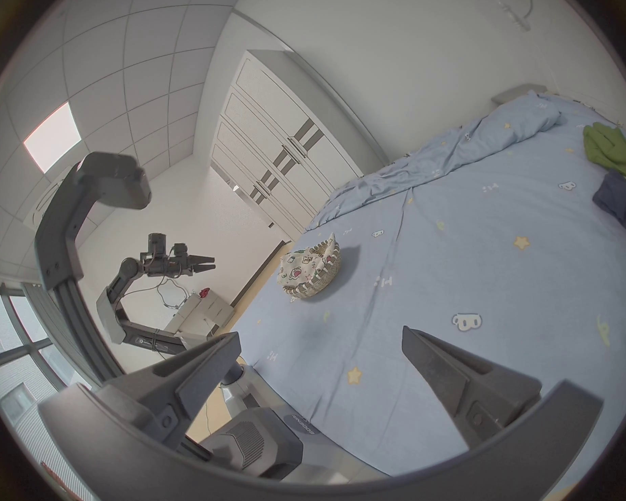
how far away is the spot at pixel column 278, row 123 from the camera in this shot
I need it in feet. Just the number.
4.4
Depth of the spot at pixel column 174, row 137 from the viewer in feet? Just the number.
7.4
Does the spot at pixel column 181, row 284 sit beyond the 5 feet mark from the camera?
Yes.
depth check: the spot at pixel column 384, row 185 vs the spot at pixel column 176, row 288, which is farther
spot at pixel column 176, row 288
Is distance camera to the spot at pixel column 229, row 316 smaller than 4.4 feet?
No.
Tell me the distance from the camera to the spot at pixel column 184, row 300. I need it in feet. Just the number.
8.6
